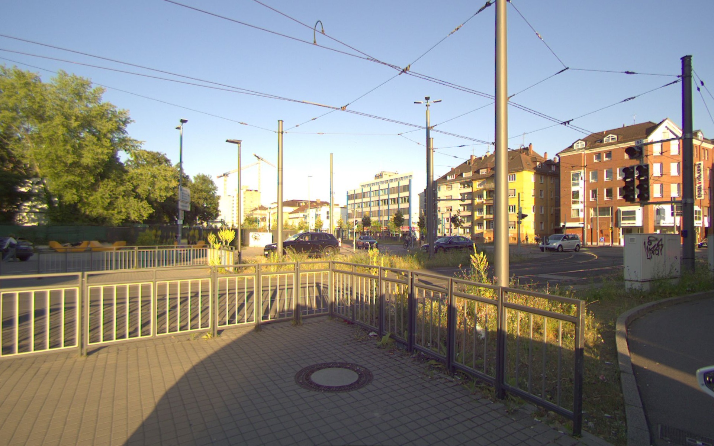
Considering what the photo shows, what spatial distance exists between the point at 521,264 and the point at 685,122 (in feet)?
25.2

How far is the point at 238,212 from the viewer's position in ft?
43.0

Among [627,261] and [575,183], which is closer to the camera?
[627,261]

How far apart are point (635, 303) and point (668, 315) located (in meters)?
0.53

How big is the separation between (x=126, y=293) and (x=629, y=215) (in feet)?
241

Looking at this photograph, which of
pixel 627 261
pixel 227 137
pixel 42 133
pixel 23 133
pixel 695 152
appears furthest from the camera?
pixel 695 152

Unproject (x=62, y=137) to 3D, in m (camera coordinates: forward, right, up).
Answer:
(43.67, -35.48, 10.10)

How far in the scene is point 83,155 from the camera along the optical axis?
43.5 meters

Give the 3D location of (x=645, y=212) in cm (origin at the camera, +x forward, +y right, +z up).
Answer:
(5975, 4653, 216)

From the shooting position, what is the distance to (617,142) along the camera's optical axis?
62973mm

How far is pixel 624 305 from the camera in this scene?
23.1 feet

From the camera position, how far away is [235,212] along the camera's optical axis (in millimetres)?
13189

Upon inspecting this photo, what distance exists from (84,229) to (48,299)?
39565 mm

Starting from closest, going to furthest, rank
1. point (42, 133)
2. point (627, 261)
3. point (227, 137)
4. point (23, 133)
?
point (627, 261) → point (227, 137) → point (42, 133) → point (23, 133)

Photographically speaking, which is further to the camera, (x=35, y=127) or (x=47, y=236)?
(x=35, y=127)

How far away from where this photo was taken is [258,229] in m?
47.3

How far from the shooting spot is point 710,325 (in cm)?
604

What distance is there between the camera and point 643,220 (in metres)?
59.8

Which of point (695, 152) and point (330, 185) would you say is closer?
point (330, 185)

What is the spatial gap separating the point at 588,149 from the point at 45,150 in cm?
8290

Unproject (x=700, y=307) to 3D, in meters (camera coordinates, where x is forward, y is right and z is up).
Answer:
(7.42, 6.90, -1.59)

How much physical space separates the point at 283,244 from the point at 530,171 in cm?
7459

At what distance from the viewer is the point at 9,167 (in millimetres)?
43680
